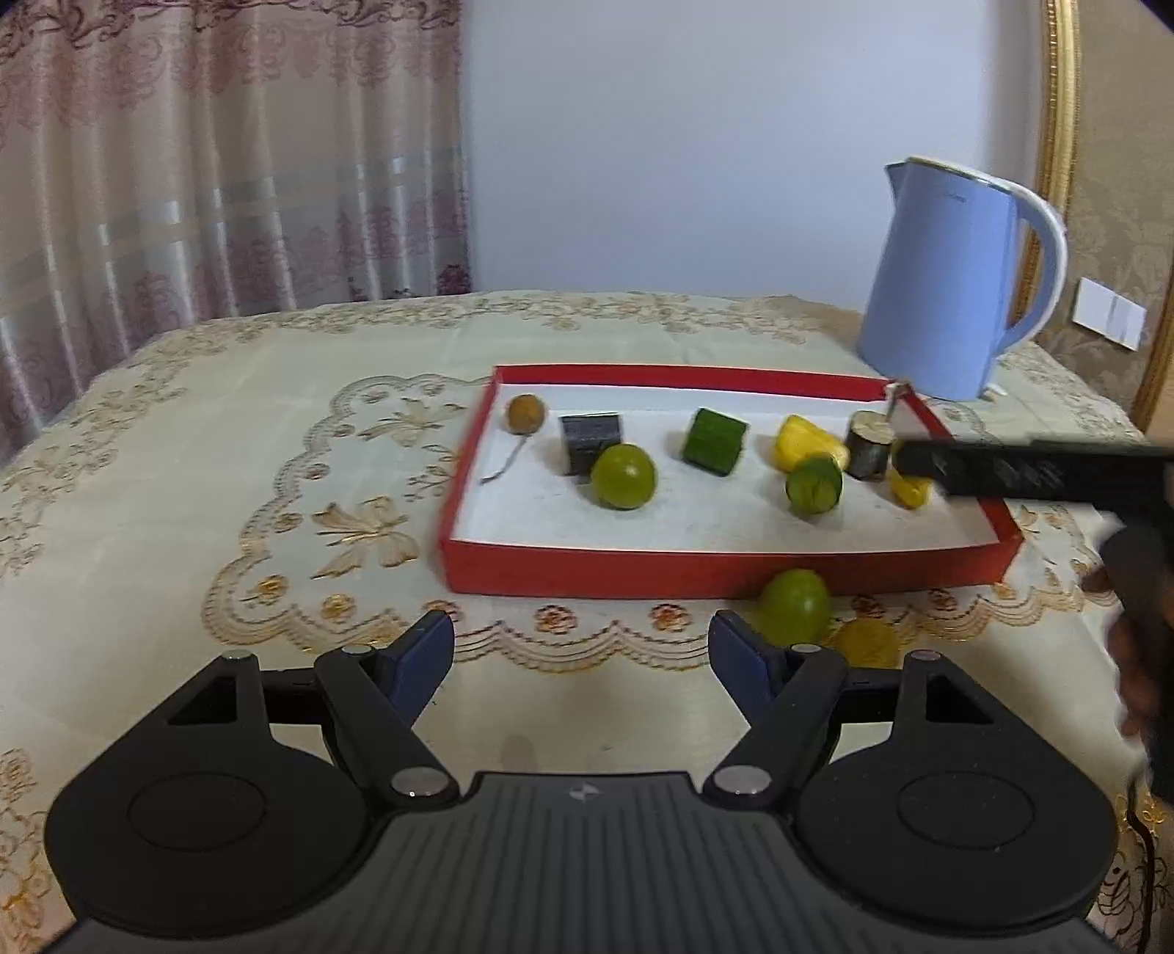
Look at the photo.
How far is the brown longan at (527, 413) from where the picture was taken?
35.4 cm

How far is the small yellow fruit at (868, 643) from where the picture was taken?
20.2 cm

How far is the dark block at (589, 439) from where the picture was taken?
30.3 cm

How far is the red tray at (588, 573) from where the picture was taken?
23.8 cm

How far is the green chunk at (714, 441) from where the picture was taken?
31.8 cm

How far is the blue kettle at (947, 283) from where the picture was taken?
40.3 cm

